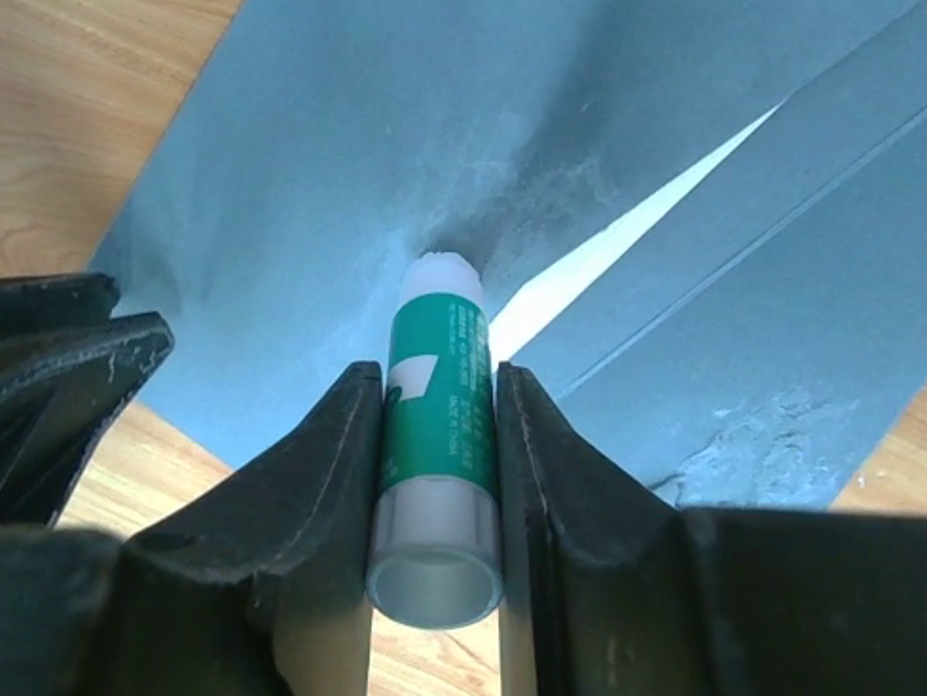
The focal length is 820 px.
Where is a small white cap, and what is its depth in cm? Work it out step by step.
Pixel: (435, 585)
Edge pixels: (434, 476), (434, 628)
Size in pixels = 628 − 476 = 152 px
Real size ≈ 2.1 cm
Depth = focal length × real size ÷ size in pixels = 820 × 2.1 ÷ 152 = 11.3 cm
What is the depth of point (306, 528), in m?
0.08
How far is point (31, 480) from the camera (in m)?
0.17
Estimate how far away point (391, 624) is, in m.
0.26
